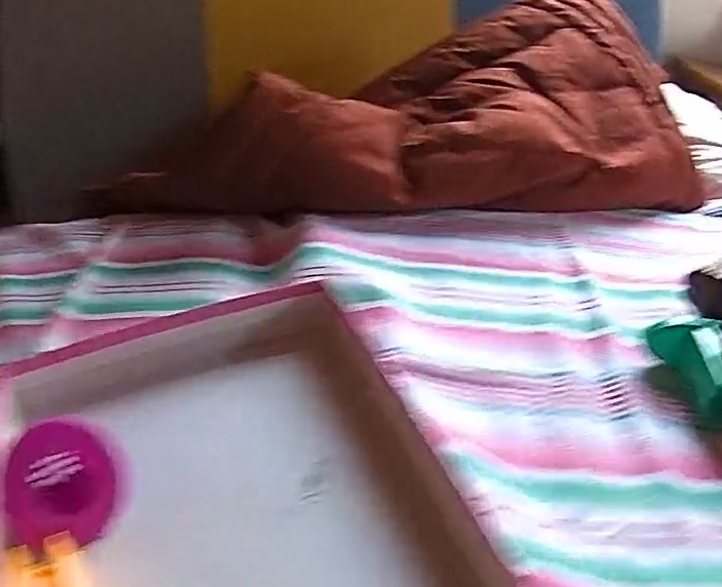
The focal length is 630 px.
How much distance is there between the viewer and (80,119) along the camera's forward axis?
95.8 cm

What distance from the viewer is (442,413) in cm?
30.2

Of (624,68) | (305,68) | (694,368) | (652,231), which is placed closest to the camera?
(694,368)

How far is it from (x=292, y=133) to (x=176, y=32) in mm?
607

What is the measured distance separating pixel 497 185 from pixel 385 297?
16.9cm

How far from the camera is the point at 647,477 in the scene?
27.5 cm

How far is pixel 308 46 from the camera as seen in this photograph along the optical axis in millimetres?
941

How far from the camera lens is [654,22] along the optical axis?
0.956m

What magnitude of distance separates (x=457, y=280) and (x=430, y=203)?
0.295 feet

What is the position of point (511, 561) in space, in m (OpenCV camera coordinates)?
(0.052, 0.089, 0.196)

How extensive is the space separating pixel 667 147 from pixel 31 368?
551 mm

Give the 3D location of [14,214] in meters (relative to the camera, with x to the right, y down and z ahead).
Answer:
(-0.608, -0.172, 1.010)

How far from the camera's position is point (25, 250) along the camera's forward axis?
472mm

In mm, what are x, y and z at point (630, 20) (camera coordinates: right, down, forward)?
(449, -497, 952)

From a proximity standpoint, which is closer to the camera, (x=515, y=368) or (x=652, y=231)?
(x=515, y=368)

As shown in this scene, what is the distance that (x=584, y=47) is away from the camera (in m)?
0.607

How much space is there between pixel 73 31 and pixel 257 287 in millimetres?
768

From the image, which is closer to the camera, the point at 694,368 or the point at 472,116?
the point at 694,368

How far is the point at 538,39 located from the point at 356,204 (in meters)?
0.347

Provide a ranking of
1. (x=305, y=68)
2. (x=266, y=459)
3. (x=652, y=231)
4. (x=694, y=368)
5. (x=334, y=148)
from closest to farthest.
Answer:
(x=266, y=459), (x=694, y=368), (x=334, y=148), (x=652, y=231), (x=305, y=68)

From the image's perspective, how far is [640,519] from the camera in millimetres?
254

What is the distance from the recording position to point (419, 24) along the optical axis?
938 millimetres

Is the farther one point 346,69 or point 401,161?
point 346,69
